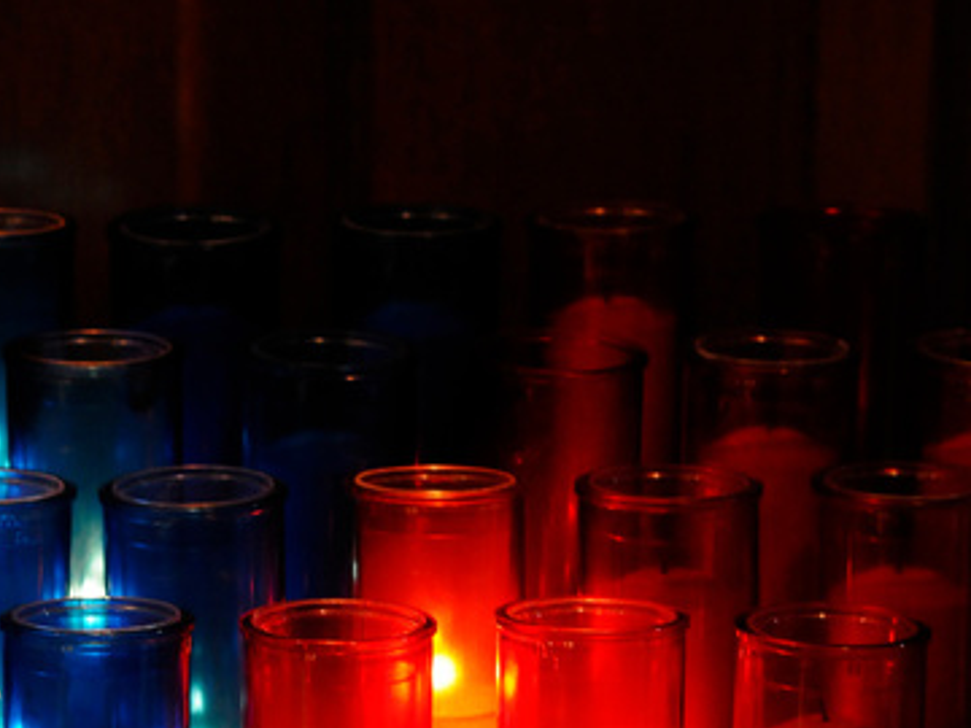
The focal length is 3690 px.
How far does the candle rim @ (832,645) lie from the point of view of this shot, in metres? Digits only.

1.34

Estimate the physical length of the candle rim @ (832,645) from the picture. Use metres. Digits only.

0.07

